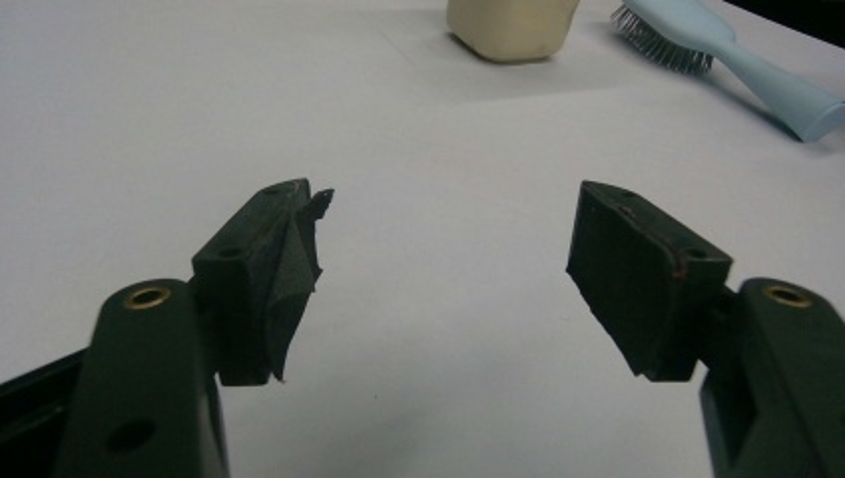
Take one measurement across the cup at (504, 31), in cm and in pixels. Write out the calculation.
Actual size ≈ 8.9 cm
Endpoints: (451, 31), (566, 31)
Size in pixels = 566 - 451 = 115 px
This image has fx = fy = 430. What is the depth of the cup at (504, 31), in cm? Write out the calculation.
Depth = focal length · actual size / size in pixels = 430 · 8.9 / 115 = 33.3 cm
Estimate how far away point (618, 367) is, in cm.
15.3
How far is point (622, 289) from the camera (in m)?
0.09
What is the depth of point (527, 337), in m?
0.16
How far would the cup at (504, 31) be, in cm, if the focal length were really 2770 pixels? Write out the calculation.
Depth = focal length · actual size / size in pixels = 2770 · 8.9 / 115 = 214.4 cm
